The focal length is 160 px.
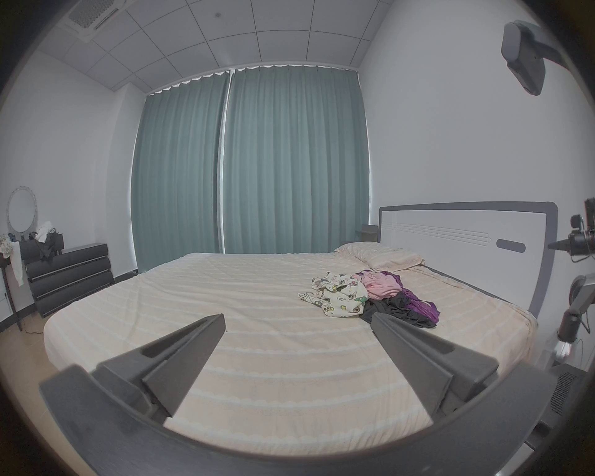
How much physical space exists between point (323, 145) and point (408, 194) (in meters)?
1.13

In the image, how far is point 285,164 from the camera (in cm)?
175.6

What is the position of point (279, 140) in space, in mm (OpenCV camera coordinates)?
(-209, -1149, 1713)

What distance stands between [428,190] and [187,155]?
8.342 ft

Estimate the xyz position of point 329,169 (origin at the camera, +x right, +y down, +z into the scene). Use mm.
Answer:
(383, -800, 1795)

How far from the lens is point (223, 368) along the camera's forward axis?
1.007 feet

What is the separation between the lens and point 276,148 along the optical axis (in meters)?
1.73

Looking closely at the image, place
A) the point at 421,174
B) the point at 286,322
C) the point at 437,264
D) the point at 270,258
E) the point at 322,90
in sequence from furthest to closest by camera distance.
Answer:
the point at 322,90 → the point at 270,258 → the point at 421,174 → the point at 437,264 → the point at 286,322

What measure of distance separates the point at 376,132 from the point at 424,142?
32.32 inches

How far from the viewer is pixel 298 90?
1620 mm

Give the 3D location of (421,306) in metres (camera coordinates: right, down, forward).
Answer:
(0.503, 0.278, 0.514)

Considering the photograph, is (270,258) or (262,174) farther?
(262,174)

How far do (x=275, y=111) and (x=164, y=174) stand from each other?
166.5 centimetres

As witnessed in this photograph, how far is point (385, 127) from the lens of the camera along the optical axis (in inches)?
51.78

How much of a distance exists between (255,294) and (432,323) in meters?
0.72

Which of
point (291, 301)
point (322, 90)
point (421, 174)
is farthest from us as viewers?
point (322, 90)

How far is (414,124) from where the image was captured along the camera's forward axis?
3.015 ft

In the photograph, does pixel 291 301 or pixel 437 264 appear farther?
pixel 437 264

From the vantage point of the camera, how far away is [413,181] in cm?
105.3

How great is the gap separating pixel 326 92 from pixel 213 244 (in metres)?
2.43

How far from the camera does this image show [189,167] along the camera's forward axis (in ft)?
5.57

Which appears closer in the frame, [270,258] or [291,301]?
[291,301]

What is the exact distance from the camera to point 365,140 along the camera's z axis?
5.695 feet
